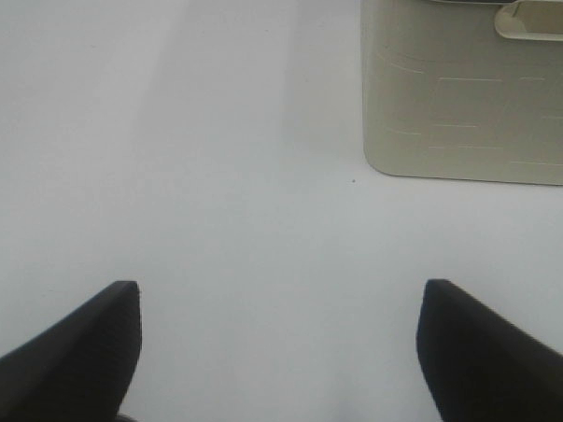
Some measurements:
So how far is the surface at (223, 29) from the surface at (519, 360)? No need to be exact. It's about 24 inches.
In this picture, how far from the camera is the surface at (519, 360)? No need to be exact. About 3 inches from the camera.
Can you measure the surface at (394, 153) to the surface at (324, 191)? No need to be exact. About 3 inches apart.
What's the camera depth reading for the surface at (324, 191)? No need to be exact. 17 inches from the camera.
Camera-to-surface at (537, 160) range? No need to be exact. 16 inches.
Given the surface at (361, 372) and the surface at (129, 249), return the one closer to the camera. It's the surface at (361, 372).
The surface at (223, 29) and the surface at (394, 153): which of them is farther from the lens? The more distant is the surface at (223, 29).
